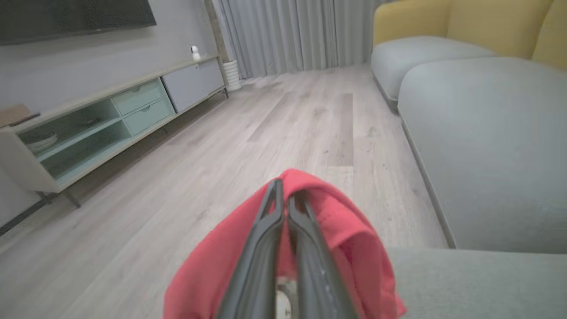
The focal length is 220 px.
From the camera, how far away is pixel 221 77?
8.319ft

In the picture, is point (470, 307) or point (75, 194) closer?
point (470, 307)

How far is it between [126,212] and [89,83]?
114.5 centimetres

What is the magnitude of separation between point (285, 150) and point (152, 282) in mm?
921

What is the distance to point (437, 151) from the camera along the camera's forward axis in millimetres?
681

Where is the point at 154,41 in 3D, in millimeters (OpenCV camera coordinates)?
(-1266, -1253, 2052)

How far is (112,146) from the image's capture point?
1.446 meters

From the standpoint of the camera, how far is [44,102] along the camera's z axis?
1284 millimetres

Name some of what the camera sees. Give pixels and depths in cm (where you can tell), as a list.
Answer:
- garment [345,230]
- low mint cabinet [111,119]: 141.1 cm

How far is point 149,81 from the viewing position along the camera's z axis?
1634mm

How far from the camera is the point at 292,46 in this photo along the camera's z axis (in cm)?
318.6

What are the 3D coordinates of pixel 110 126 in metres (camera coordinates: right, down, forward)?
(-1.228, -0.303, 1.493)

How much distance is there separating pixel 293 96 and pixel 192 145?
1.171m

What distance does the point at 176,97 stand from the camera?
1.865 meters

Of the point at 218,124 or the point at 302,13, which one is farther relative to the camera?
the point at 302,13

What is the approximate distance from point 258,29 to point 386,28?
1856 mm

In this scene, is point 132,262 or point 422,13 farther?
point 422,13

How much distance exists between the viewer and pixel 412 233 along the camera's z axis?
716 millimetres
